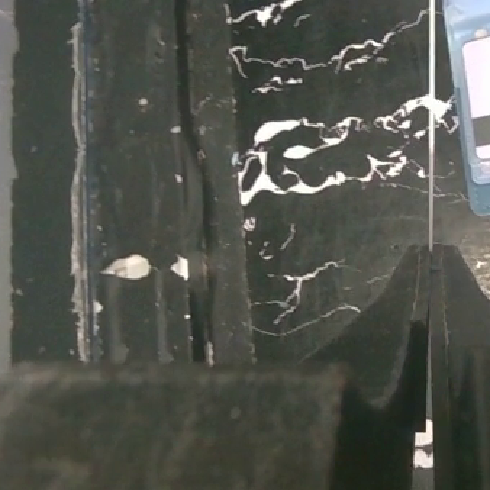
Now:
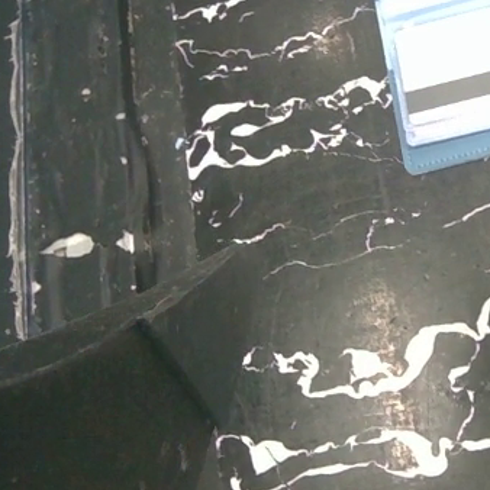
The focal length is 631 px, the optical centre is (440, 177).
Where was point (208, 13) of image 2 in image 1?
[262, 16]
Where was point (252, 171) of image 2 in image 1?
[305, 200]
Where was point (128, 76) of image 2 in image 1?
[184, 83]
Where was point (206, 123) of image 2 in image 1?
[258, 143]
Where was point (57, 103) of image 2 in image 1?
[117, 113]
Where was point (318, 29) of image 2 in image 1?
[378, 36]
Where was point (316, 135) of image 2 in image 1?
[374, 162]
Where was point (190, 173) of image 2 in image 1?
[242, 197]
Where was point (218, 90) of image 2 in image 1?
[271, 105]
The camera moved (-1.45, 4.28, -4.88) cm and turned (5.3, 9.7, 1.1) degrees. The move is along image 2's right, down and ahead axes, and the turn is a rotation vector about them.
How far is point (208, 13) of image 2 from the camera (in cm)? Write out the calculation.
In image 1: (262, 16)
Lens distortion: small
With the camera's turn undone = (262, 16) rotated by (-5.3, -9.7, -1.1) degrees = (142, 73)
Shift in x = 142 - 208 = -66 px
Pixels from centre = 142 - 440 = -298 px
Depth = (focal length * move right - pixels from centre * move ahead) / shift = (631 * (-1.45) - (-298) * (-4.88)) / (-66) = (-914.95 - 1454.24) / (-66) = -2369.19 / (-66) = 35.9 cm
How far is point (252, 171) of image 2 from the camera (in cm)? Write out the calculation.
In image 1: (305, 200)
Lens distortion: small
With the camera's turn undone = (305, 200) rotated by (-5.3, -9.7, -1.1) degrees = (187, 266)
Shift in y = 266 - 171 = 95 px
Pixels from centre = 266 - 177 = 89 px
Depth = (focal length * move down - pixels from centre * move ahead) / shift = (631 * 4.28 - 89 * (-4.88)) / 95 = (2700.68 - (-434.32)) / 95 = 3135 / 95 = 33.0 cm
